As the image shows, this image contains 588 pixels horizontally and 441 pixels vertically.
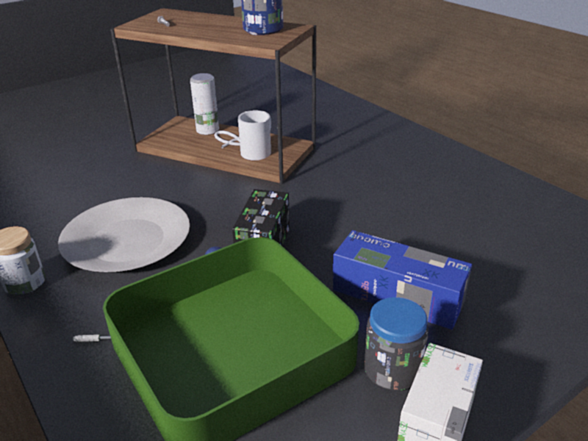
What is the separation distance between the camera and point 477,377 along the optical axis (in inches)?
26.82

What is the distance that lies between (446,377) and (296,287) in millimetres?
296

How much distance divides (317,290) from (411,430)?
258 millimetres

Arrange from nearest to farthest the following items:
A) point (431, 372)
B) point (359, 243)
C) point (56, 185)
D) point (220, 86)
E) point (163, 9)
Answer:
point (431, 372), point (359, 243), point (56, 185), point (163, 9), point (220, 86)

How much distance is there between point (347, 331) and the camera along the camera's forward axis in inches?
31.96

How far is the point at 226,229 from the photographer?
3.509 feet

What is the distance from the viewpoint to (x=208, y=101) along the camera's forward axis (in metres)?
1.31

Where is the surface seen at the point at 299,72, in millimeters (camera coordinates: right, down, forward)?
(17, -448, 1747)

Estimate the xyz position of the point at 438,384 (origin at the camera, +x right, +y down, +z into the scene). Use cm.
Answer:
(16.8, 19.1, 67.3)

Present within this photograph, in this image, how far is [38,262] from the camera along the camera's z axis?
36.51 inches

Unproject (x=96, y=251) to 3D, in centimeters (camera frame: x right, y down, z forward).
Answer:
(-34.6, 5.5, 101.3)

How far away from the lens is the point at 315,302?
866 millimetres

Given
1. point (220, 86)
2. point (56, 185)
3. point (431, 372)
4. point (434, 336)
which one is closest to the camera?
point (431, 372)

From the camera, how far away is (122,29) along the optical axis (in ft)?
3.85

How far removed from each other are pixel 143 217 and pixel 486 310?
24.96 inches

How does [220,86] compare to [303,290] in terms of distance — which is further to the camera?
[220,86]

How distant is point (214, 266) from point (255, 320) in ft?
0.37

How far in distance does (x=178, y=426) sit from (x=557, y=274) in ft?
2.14

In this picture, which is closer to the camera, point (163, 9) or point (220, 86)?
point (163, 9)

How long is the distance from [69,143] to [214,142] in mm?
354

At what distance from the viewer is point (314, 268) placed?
971mm

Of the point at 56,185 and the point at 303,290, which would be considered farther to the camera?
the point at 56,185

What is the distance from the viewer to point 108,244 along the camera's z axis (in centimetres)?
103.1
